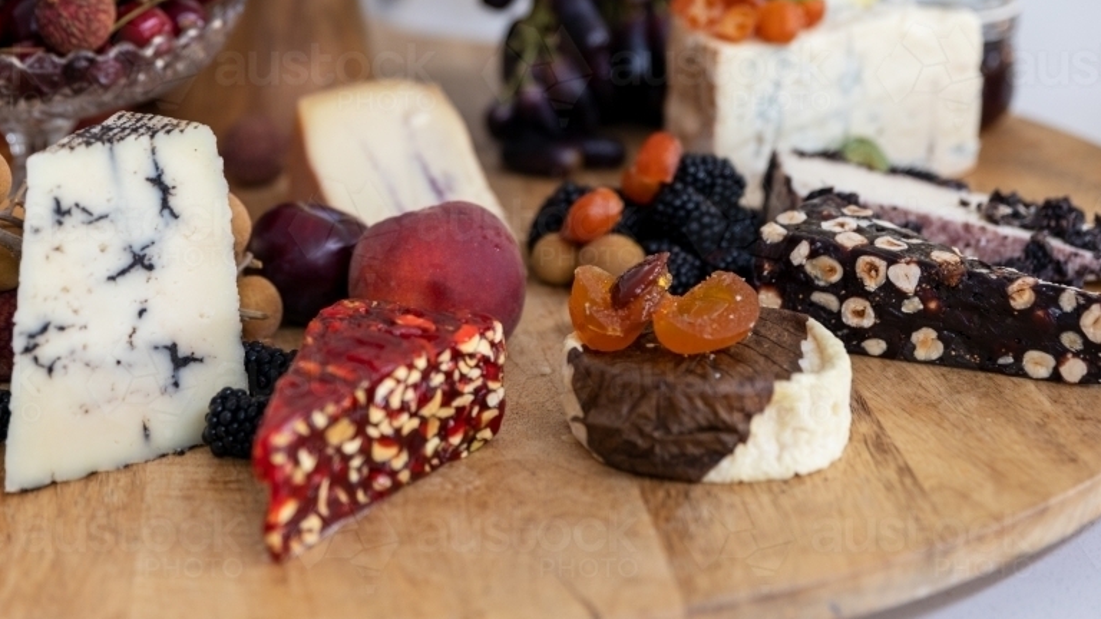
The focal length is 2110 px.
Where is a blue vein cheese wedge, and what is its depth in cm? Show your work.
Pixel: (121, 301)
Opposite edges: (89, 473), (155, 118)
Apparent span = √((155 − 89)² + (473 − 118)²) = 361 px
True span ≈ 11.3 cm
Depth = focal length × true span / apparent span = 2110 × 11.3 / 361 = 66.0 cm
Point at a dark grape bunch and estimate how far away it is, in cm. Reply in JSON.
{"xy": [589, 29], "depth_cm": 89.3}
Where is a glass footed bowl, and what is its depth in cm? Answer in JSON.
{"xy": [26, 79], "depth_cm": 73.5}
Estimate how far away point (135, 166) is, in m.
0.666
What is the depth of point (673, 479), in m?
0.649
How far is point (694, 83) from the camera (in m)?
0.850
